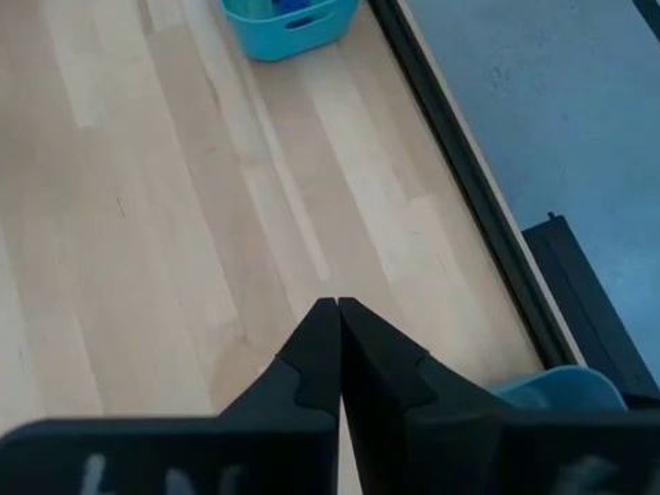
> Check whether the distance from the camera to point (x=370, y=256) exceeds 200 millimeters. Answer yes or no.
Yes.
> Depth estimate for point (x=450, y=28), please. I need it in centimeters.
142
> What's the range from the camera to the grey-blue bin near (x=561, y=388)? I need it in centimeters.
37
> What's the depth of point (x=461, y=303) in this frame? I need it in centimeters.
43
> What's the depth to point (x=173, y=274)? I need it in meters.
0.41
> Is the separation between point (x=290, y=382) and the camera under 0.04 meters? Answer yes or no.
No.
